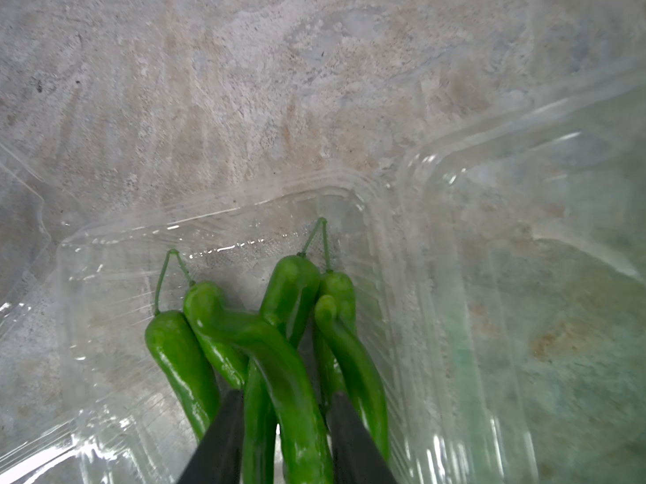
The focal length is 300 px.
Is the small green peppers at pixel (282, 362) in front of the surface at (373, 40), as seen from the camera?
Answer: Yes.
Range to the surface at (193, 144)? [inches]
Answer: About 6.6 inches.
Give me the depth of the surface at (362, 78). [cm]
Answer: About 16.6 centimeters.
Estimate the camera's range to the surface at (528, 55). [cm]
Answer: About 16.5 centimeters.
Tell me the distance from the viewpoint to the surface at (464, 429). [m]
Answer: About 0.166 meters.
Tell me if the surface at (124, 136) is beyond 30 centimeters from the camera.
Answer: No.
